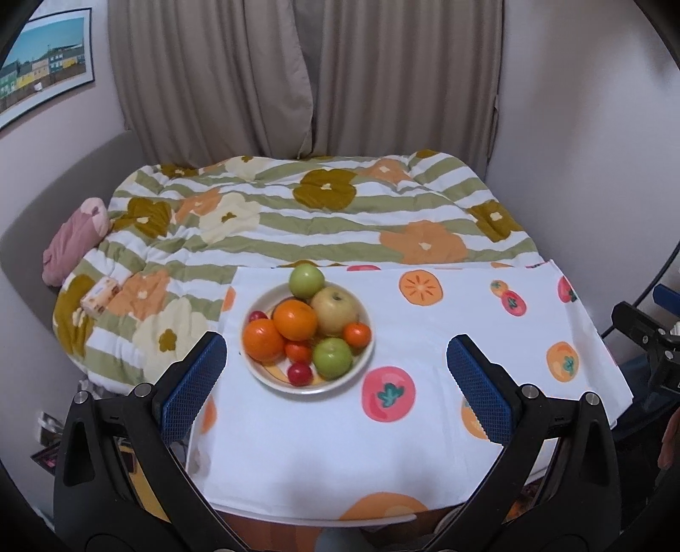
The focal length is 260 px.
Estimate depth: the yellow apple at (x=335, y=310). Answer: 0.351 m.
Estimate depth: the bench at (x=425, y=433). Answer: 0.270 m.
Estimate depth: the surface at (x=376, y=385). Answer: 0.328 m.
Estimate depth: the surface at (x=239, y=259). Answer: 0.792 m.
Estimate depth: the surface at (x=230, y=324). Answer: 0.398 m.
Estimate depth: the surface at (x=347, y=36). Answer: 0.906 m.
